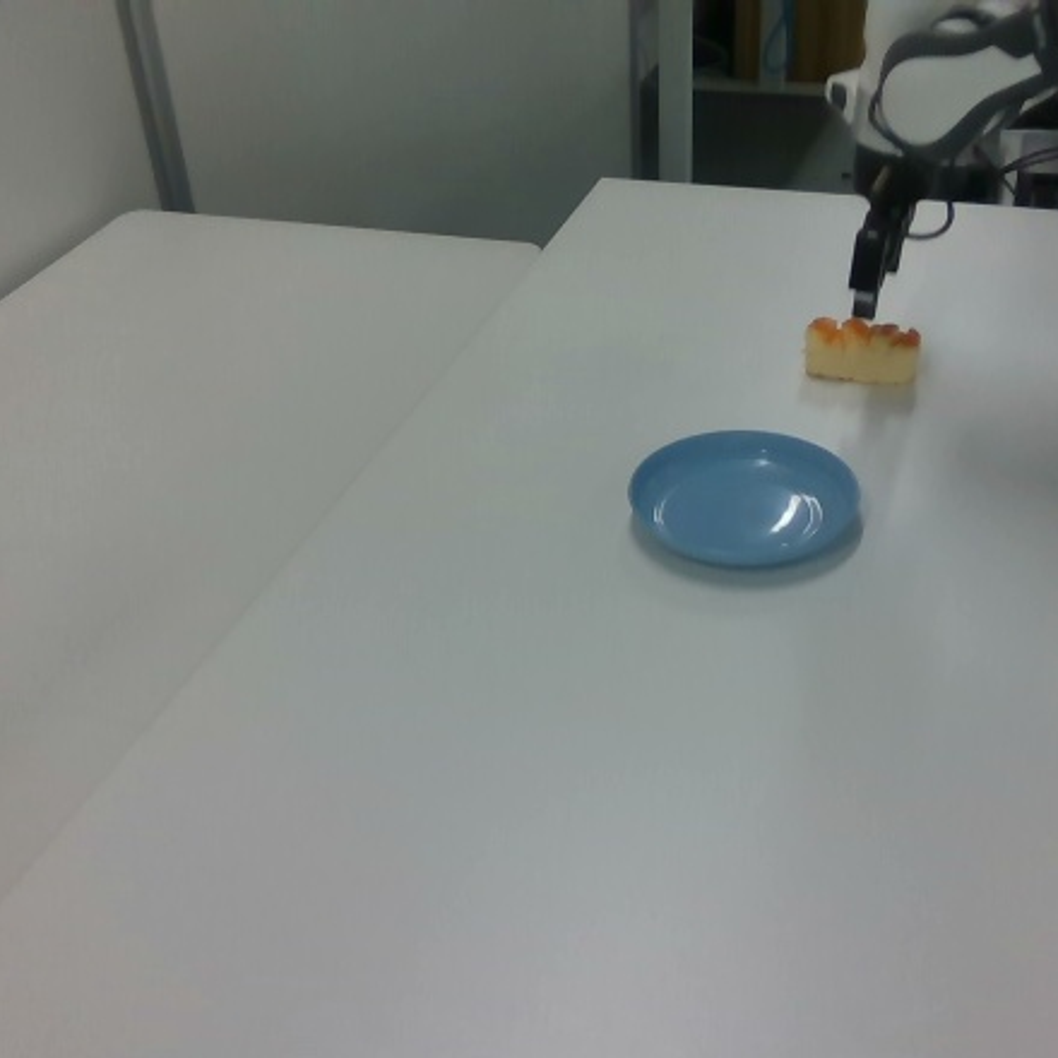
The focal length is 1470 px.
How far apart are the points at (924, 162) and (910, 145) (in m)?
0.15
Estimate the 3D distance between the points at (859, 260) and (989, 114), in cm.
24.3
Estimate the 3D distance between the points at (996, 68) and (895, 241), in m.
0.28
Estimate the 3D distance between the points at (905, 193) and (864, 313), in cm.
12.4
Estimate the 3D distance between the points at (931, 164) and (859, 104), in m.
0.09
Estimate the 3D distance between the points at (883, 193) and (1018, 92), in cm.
24.2
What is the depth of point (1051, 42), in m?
1.05
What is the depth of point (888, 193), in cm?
132.6
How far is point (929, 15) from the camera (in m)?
1.20
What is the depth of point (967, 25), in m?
1.14
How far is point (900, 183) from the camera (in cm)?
131.8
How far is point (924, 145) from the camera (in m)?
1.16
